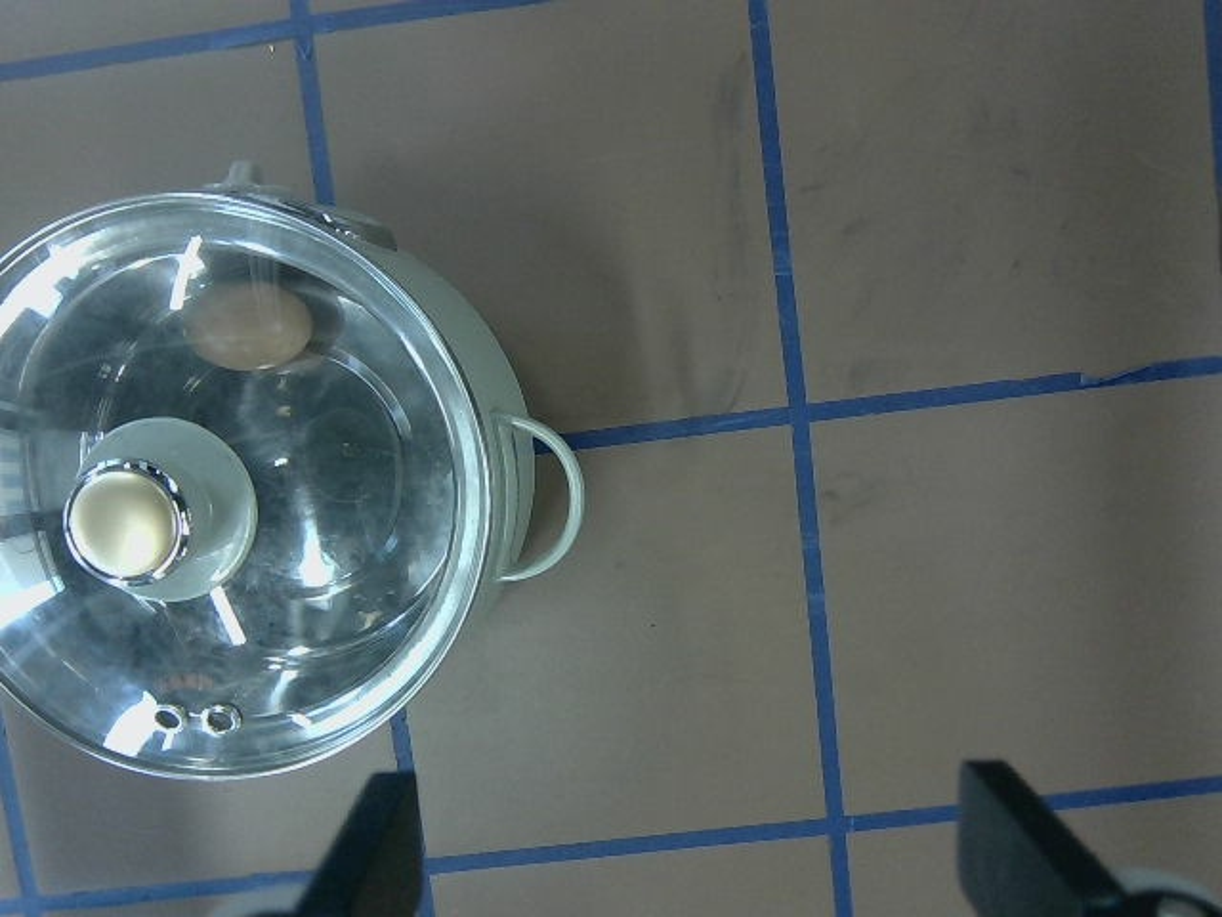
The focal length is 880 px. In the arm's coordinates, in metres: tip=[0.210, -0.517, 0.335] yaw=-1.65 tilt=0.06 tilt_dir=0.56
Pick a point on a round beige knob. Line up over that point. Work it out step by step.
Round beige knob: pixel (125, 520)
Going straight down, the gripper lands at: (660, 536)
Offset right in the image ≈ -0.185 m
Offset up in the image ≈ 0.033 m
Image right, in the arm's axes = (cos(yaw), sin(yaw)) = (cos(-1.65), sin(-1.65)) = (-0.079, -0.997)
Image up, in the arm's axes = (-sin(yaw), cos(yaw)) = (0.997, -0.079)
Move = offset right · image right + offset up · image up = -0.185 · (-0.079, -0.997) + 0.033 · (0.997, -0.079) = (0.048, 0.182) m
Goal = tip + move = (0.210, -0.517) + (0.048, 0.182) = (0.258, -0.335) m
Distance to move = √(0.048² + 0.182²) = 0.188 m
Lined up already (within 0.02 m)? 0.188 ≥ 0.02, so no
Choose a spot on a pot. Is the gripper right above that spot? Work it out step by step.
Pot: pixel (270, 434)
Going straight down, the gripper lands at: (660, 536)
Offset right in the image ≈ -0.194 m
Offset up in the image ≈ 0.060 m
Image right, in the arm's axes = (cos(yaw), sin(yaw)) = (cos(-1.65), sin(-1.65)) = (-0.079, -0.997)
Image up, in the arm's axes = (-sin(yaw), cos(yaw)) = (0.997, -0.079)
Move = offset right · image right + offset up · image up = -0.194 · (-0.079, -0.997) + 0.060 · (0.997, -0.079) = (0.075, 0.189) m
Goal = tip + move = (0.210, -0.517) + (0.075, 0.189) = (0.285, -0.328) m
Distance to move = √(0.075² + 0.189²) = 0.203 m
Lined up (within 0.02 m)? 0.203 ≥ 0.02, so no
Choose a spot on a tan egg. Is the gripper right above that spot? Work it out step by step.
Tan egg: pixel (243, 325)
Going straight down, the gripper lands at: (660, 536)
Offset right in the image ≈ -0.195 m
Offset up in the image ≈ 0.112 m
Image right, in the arm's axes = (cos(yaw), sin(yaw)) = (cos(-1.65), sin(-1.65)) = (-0.079, -0.997)
Image up, in the arm's axes = (-sin(yaw), cos(yaw)) = (0.997, -0.079)
Move = offset right · image right + offset up · image up = -0.195 · (-0.079, -0.997) + 0.112 · (0.997, -0.079) = (0.127, 0.186) m
Goal = tip + move = (0.210, -0.517) + (0.127, 0.186) = (0.337, -0.331) m
Distance to move = √(0.127² + 0.186²) = 0.225 m
Lined up (within 0.02 m)? 0.225 ≥ 0.02, so no
